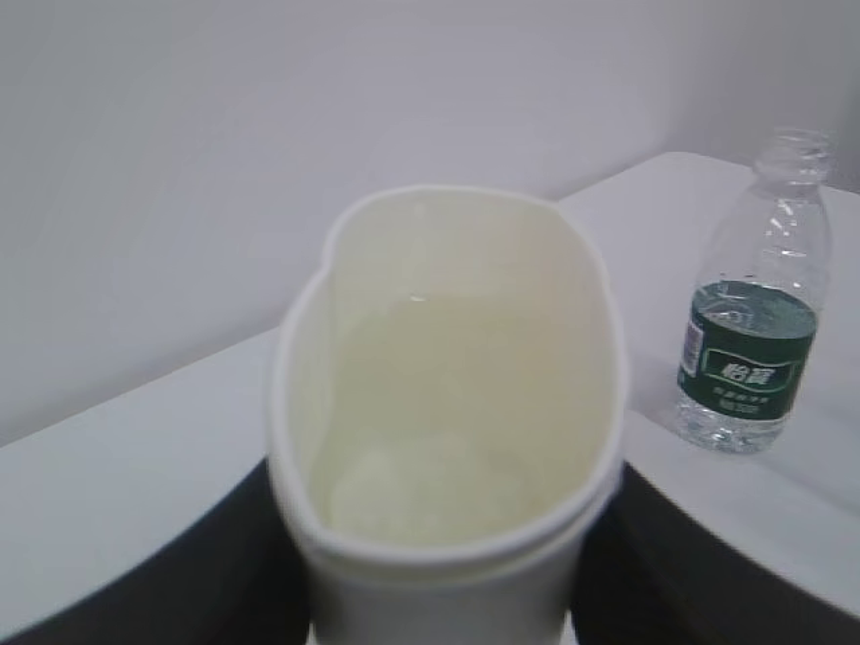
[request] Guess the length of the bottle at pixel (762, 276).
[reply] Around 17.7 centimeters long.
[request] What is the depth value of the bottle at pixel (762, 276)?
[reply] Depth: 32.6 centimeters.
